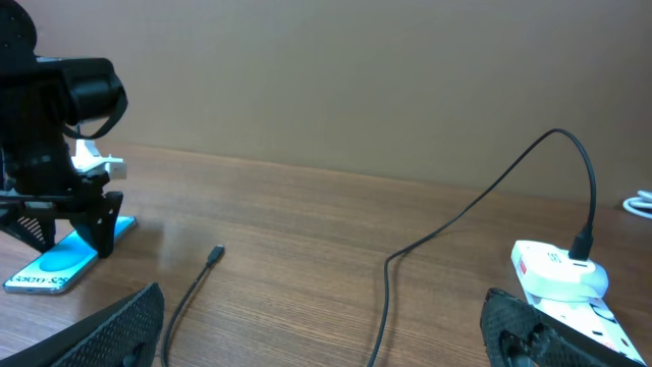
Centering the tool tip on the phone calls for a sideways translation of 11.8 in to the left.
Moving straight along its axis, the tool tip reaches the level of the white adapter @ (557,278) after 6.7 in.
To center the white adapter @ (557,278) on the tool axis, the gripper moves 8.6 in to the right and 5.4 in down.
